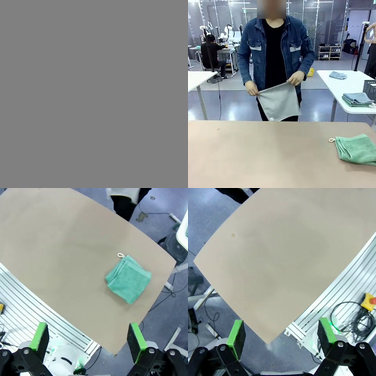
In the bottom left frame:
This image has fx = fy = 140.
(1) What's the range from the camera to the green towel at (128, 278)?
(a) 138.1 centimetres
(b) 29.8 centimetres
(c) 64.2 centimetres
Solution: c
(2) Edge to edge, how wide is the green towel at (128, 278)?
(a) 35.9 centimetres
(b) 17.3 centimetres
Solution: b
